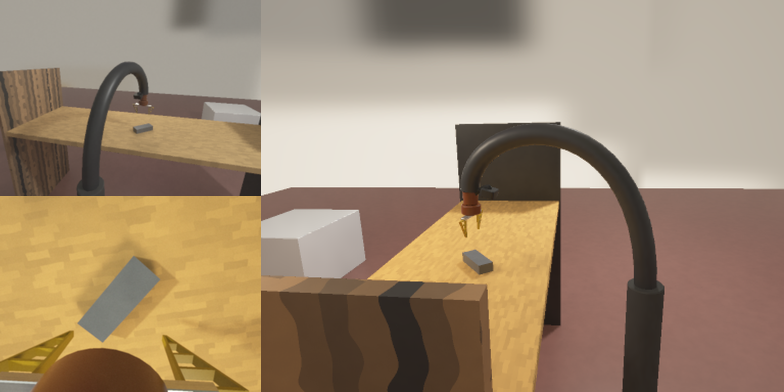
<question>Which of the two, the block at (119, 299) or the spot at (10, 299), is further from the camera?</question>
<answer>The spot at (10, 299) is the more distant one.</answer>
<question>I need the actual distance from the block at (119, 299) to the spot at (174, 202), not the on-screen one. Measure in centimetres.</question>
<answer>It's about 14.9 cm.</answer>
<question>How far does the spot at (32, 206) lie from the point of view of this shot? Measure in centimetres.</question>
<answer>Roughly 20.3 cm.</answer>
